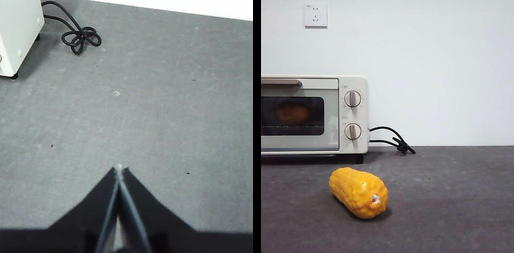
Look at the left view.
Answer this for the image: the bare grey table located at column 199, row 113 closer to the camera than the oven located at column 8, row 4? (Y/N) Answer: N
Depth estimate for pixel column 18, row 107, please. Answer: 0.575 m
what depth is pixel column 130, row 193 at Answer: 0.103 m
Work out how far pixel column 221, row 165 is from the camera's viewpoint. Answer: 0.524 m
distance camera pixel column 34, row 145 Answer: 0.523 m
How far is pixel column 64, row 152 from me, looking through this camera? Answer: 0.519 m
For this image, is pixel column 207, row 127 less than 1 m away from the camera? (Y/N) Answer: Y
